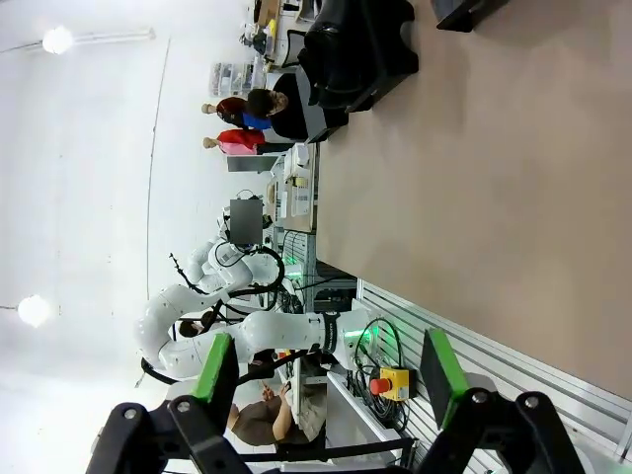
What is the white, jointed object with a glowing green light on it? A robot arm.
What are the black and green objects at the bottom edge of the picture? The gripper's fingers.
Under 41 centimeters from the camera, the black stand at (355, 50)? Nope
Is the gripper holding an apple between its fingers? No, it is not.
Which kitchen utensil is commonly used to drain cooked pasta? A colander.
